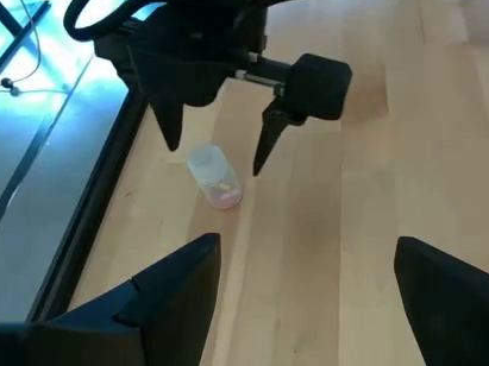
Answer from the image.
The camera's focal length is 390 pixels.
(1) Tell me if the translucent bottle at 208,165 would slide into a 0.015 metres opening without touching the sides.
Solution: No.
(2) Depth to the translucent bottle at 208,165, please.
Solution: Roughly 330 millimetres.
